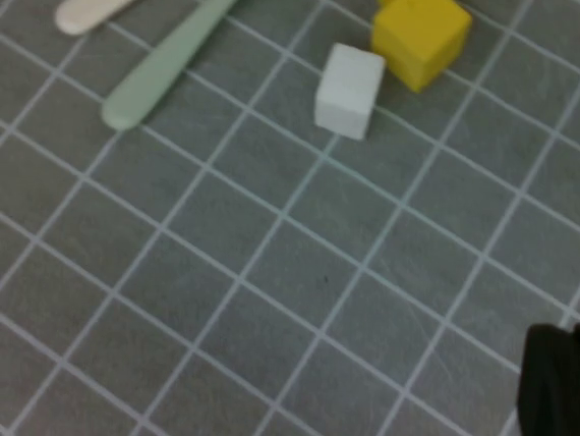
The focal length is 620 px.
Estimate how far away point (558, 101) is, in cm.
34.1
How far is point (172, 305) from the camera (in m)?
0.31
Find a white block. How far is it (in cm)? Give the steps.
Position in the image: (351, 79)
Endpoints: (335, 132), (360, 50)
Size in the image = sqrt((360 - 335)^2 + (132 - 50)^2) = 86 px
True size ≈ 4.4 cm
Distance from the camera = focal length * true size / size in the image = 620 * 4.4 / 86 = 31.7 cm
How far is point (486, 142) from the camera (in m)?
0.33
